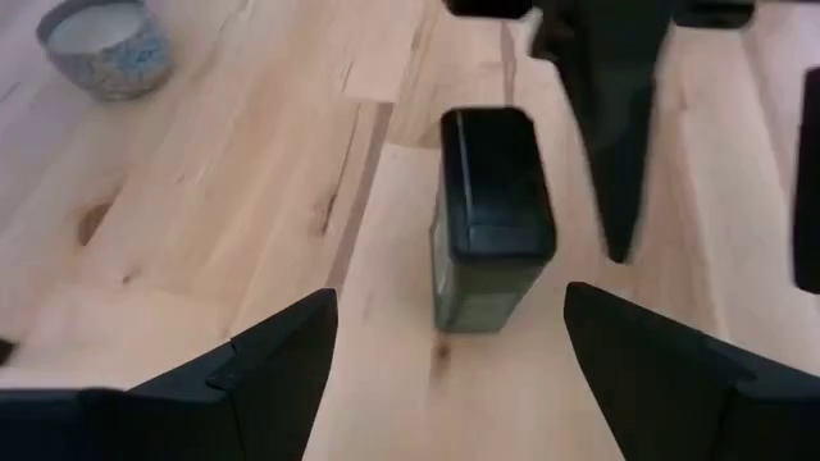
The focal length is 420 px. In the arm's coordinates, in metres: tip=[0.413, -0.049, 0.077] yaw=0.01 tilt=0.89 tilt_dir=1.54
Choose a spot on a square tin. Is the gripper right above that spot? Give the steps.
Square tin: at (490, 218)
Spot straight below the gripper: (429, 375)
Gap right in the image ≈ 0.012 m
Gap up in the image ≈ 0.026 m
Image right, in the arm's axes = (cos(yaw), sin(yaw)) = (cos(0.01), sin(0.01)) = (1.000, 0.010)
Image up, in the arm's axes = (-sin(yaw), cos(yaw)) = (-0.010, 1.000)
Move = gap right × image right + gap up × image up = 0.012 × (1.000, 0.010) + 0.026 × (-0.010, 1.000) = (0.012, 0.026) m
Target = tip + move = (0.413, -0.049) + (0.012, 0.026) = (0.425, -0.023) m
Length of the move = √(0.012² + 0.026²) = 0.029 m
Lined up (within 0.02 m)? 0.029 ≥ 0.02, so no
